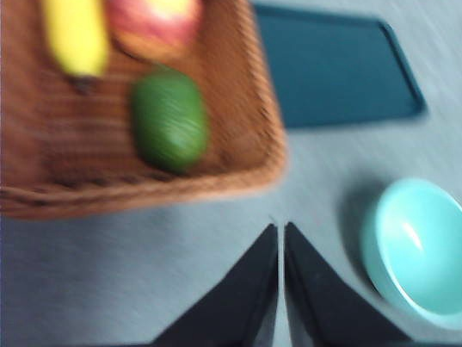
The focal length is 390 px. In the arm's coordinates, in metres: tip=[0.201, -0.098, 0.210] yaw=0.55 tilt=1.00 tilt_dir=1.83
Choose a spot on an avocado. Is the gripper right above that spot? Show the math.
Avocado: at (169, 120)
Spot straight below the gripper: (168, 325)
Offset right in the image ≈ -0.030 m
Offset up in the image ≈ 0.119 m
Image right, in the arm's axes = (cos(yaw), sin(yaw)) = (cos(0.55), sin(0.55)) = (0.853, 0.523)
Image up, in the arm's axes = (-sin(yaw), cos(yaw)) = (-0.523, 0.853)
Move = offset right × image right + offset up × image up = -0.030 × (0.853, 0.523) + 0.119 × (-0.523, 0.853) = (-0.088, 0.086) m
Goal = tip + move = (0.201, -0.098) + (-0.088, 0.086) = (0.113, -0.012) m
Length of the move = √((-0.088)² + 0.086²) = 0.123 m
Lined up (within 0.02 m)? 0.123 ≥ 0.02, so no
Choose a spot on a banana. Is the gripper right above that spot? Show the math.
Banana: at (71, 6)
Spot straight below the gripper: (168, 325)
Offset right in the image ≈ -0.113 m
Offset up in the image ≈ 0.198 m
Image right, in the arm's axes = (cos(yaw), sin(yaw)) = (cos(0.55), sin(0.55)) = (0.853, 0.523)
Image up, in the arm's axes = (-sin(yaw), cos(yaw)) = (-0.523, 0.853)
Move = offset right × image right + offset up × image up = -0.113 × (0.853, 0.523) + 0.198 × (-0.523, 0.853) = (-0.200, 0.110) m
Goal = tip + move = (0.201, -0.098) + (-0.200, 0.110) = (0.001, 0.012) m
Length of the move = √((-0.200)² + 0.110²) = 0.228 m
Lined up (within 0.02 m)? 0.228 ≥ 0.02, so no
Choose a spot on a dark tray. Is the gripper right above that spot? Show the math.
Dark tray: at (335, 63)
Spot straight below the gripper: (168, 325)
Offset right in the image ≈ 0.152 m
Offset up in the image ≈ 0.296 m
Image right, in the arm's axes = (cos(yaw), sin(yaw)) = (cos(0.55), sin(0.55)) = (0.853, 0.523)
Image up, in the arm's axes = (-sin(yaw), cos(yaw)) = (-0.523, 0.853)
Move = offset right × image right + offset up × image up = 0.152 × (0.853, 0.523) + 0.296 × (-0.523, 0.853) = (-0.025, 0.332) m
Goal = tip + move = (0.201, -0.098) + (-0.025, 0.332) = (0.176, 0.234) m
Length of the move = √((-0.025)² + 0.332²) = 0.333 m
Lined up (within 0.02 m)? 0.333 ≥ 0.02, so no
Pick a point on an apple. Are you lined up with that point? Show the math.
Apple: at (156, 6)
Spot straight below the gripper: (168, 325)
Offset right in the image ≈ -0.056 m
Offset up in the image ≈ 0.205 m
Image right, in the arm's axes = (cos(yaw), sin(yaw)) = (cos(0.55), sin(0.55)) = (0.853, 0.523)
Image up, in the arm's axes = (-sin(yaw), cos(yaw)) = (-0.523, 0.853)
Move = offset right × image right + offset up × image up = -0.056 × (0.853, 0.523) + 0.205 × (-0.523, 0.853) = (-0.155, 0.146) m
Goal = tip + move = (0.201, -0.098) + (-0.155, 0.146) = (0.046, 0.048) m
Length of the move = √((-0.155)² + 0.146²) = 0.213 m
Lined up (within 0.02 m)? 0.213 ≥ 0.02, so no
